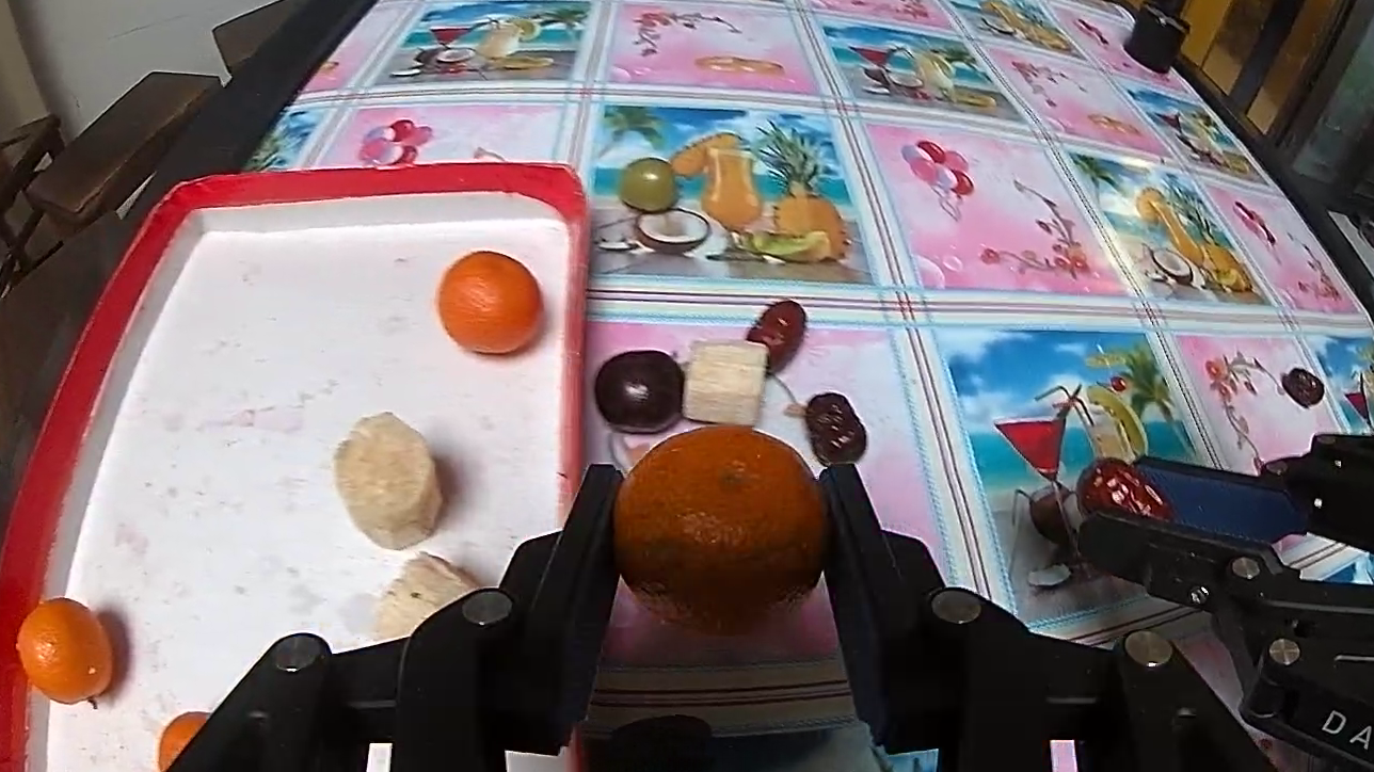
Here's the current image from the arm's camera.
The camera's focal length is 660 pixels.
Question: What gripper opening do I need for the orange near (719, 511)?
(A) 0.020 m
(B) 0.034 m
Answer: B

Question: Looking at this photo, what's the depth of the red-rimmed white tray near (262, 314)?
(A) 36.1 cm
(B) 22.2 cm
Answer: B

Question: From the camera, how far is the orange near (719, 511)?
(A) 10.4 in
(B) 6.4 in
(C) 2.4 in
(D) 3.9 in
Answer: D

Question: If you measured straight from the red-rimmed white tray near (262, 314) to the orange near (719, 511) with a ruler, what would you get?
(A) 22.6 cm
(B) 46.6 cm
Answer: A

